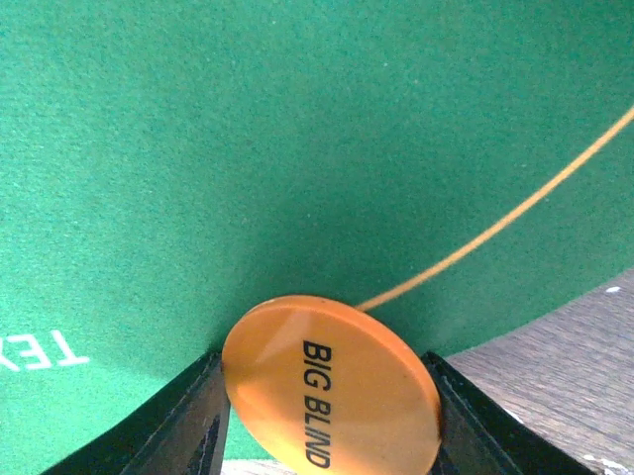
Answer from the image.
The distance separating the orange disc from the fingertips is 0.7 inches.
